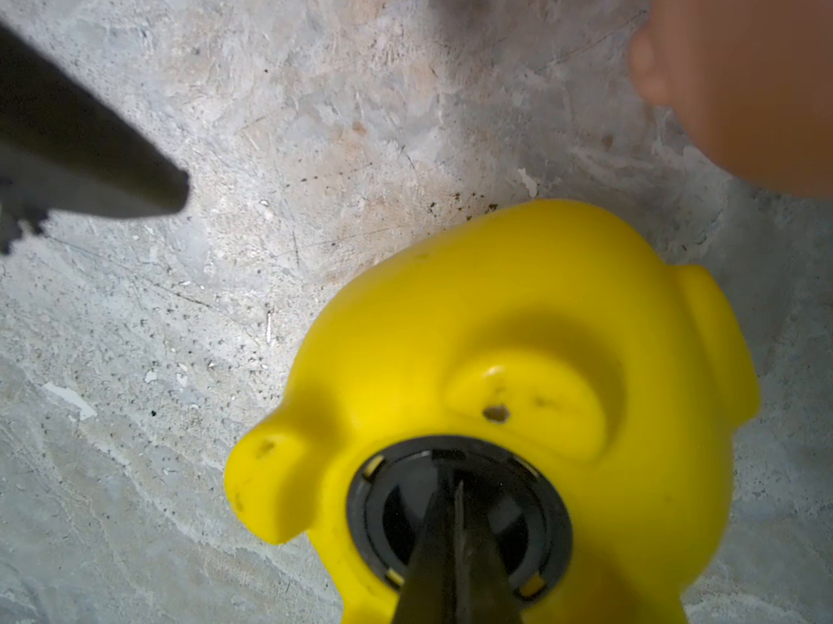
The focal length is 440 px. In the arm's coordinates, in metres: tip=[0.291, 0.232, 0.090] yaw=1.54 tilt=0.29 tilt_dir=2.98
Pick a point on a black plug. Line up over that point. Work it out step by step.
Black plug: at (399, 512)
Where the gripper would land: (440, 355)
Offset right in the image: about -0.011 m
Offset up in the image: about 0.002 m
Image right, in the arm's axes = (cos(yaw), sin(yaw)) = (cos(1.54), sin(1.54)) = (0.031, 1.000)
Image up, in the arm's axes = (-sin(yaw), cos(yaw)) = (-1.000, 0.031)
Move = offset right * image right + offset up * image up = -0.011 * (0.031, 1.000) + 0.002 * (-1.000, 0.031) = (-0.002, -0.011) m
Goal = tip + move = (0.291, 0.232) + (-0.002, -0.011) = (0.289, 0.221) m
Length of the move = sqrt((-0.002)^2 + (-0.011)^2) = 0.011 m
Lined up already (within 0.02 m)? 0.011 < 0.02, so yes
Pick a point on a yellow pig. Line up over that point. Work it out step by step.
Yellow pig: at (488, 350)
Where the gripper would land: (440, 355)
Offset right in the image: about 0.006 m
Offset up in the image: about 0.039 m
Image right, in the arm's axes = (cos(yaw), sin(yaw)) = (cos(1.54), sin(1.54)) = (0.031, 1.000)
Image up, in the arm's axes = (-sin(yaw), cos(yaw)) = (-1.000, 0.031)
Move = offset right * image right + offset up * image up = 0.006 * (0.031, 1.000) + 0.039 * (-1.000, 0.031) = (-0.039, 0.007) m
Goal = tip + move = (0.291, 0.232) + (-0.039, 0.007) = (0.252, 0.239) m
Length of the move = sqrt((-0.039)^2 + 0.007^2) = 0.040 m
Lined up already (within 0.02 m)? 0.040 >= 0.02, so no
